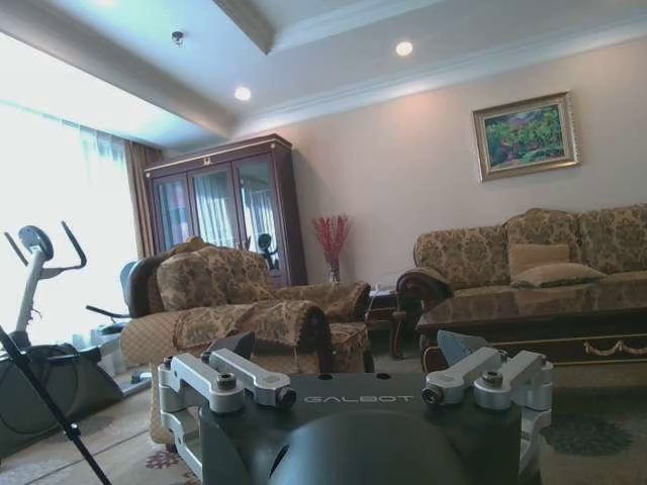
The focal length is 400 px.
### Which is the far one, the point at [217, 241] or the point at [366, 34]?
The point at [217, 241].

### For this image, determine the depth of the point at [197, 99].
Around 374 centimeters.

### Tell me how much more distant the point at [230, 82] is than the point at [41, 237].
Around 110 centimeters.

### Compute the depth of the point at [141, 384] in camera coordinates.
Around 310 centimeters.

